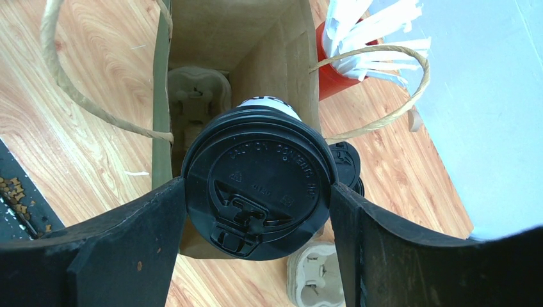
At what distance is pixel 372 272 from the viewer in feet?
0.273

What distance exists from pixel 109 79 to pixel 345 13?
34.7 cm

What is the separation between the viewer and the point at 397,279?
67 millimetres

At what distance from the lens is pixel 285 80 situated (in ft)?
0.915

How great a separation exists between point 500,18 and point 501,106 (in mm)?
163

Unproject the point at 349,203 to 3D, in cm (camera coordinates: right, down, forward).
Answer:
(3.2, 2.1, 10.9)

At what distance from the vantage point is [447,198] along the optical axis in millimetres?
676

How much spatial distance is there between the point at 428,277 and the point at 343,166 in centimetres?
36.6

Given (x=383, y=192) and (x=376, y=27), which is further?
(x=383, y=192)

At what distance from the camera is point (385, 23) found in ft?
1.271

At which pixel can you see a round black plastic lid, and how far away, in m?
(259,169), 0.139 m

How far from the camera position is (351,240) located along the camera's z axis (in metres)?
0.104

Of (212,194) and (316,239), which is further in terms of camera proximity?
(316,239)

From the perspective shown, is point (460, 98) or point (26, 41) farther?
point (460, 98)

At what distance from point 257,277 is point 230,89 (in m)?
0.318

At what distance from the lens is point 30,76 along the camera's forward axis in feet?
1.203

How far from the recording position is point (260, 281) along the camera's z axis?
1.534 ft

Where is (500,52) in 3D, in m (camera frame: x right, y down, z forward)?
(0.409, -0.177, 0.481)
